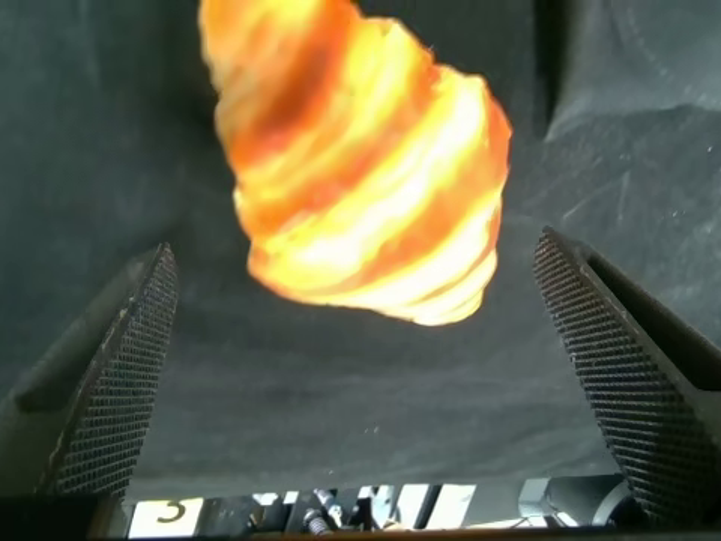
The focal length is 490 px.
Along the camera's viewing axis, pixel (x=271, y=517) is 17 inches out.
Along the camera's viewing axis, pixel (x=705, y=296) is 12 inches out.
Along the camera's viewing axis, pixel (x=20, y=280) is 6 inches out.
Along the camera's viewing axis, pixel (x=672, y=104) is 6 inches out.
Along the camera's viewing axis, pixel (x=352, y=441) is 12 inches out.
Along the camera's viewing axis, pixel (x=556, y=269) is 5 inches out.
